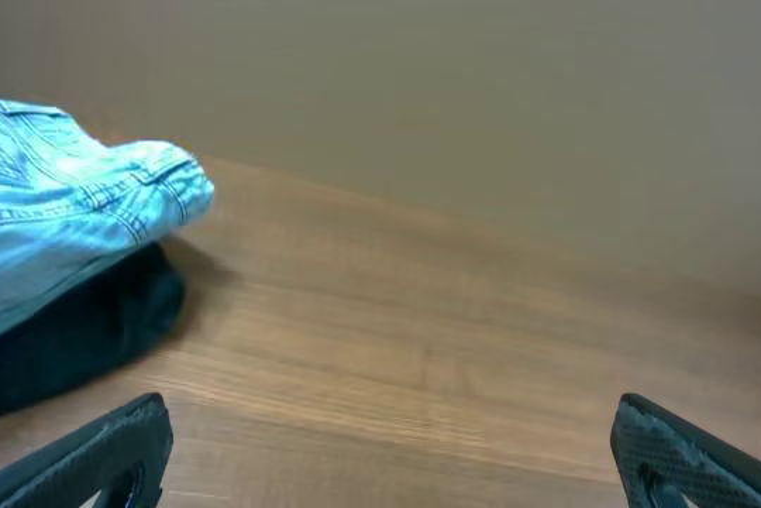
> What is the lateral distance, with direction, from the gripper tips to the denim at pixel <58, 202>?
1: left 0.195m
2: right 0.195m
1
> How far does the hand have to reach forward to get level with the denim at pixel <58, 202>?
1: 0.037m
2: 0.017m
3: 0.081m
4: 0.178m
4
> how far forward along the approach axis is the black cloth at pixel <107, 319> relative to the finger tips
1: 0.162m
2: 0.020m
3: 0.040m
4: 0.081m
1
